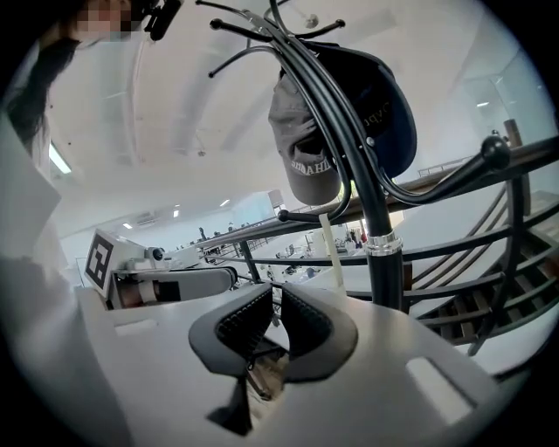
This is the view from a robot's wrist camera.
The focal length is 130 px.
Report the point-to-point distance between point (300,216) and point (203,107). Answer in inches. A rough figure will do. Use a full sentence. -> Going straight from point (300,216) to point (203,107) covers 133 in.
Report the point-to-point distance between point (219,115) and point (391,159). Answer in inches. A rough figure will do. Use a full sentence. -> Going straight from point (219,115) to point (391,159) covers 143 in.
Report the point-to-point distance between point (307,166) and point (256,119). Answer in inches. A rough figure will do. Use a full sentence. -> Going straight from point (307,166) to point (256,119) covers 154 in.
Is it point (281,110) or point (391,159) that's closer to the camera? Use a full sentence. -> Between point (281,110) and point (391,159), the one closer to the camera is point (391,159).
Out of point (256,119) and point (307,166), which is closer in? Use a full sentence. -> Depth-wise, of point (256,119) and point (307,166), the nearer is point (307,166).
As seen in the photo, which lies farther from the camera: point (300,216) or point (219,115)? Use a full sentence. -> Of point (300,216) and point (219,115), the one sitting further away is point (219,115).
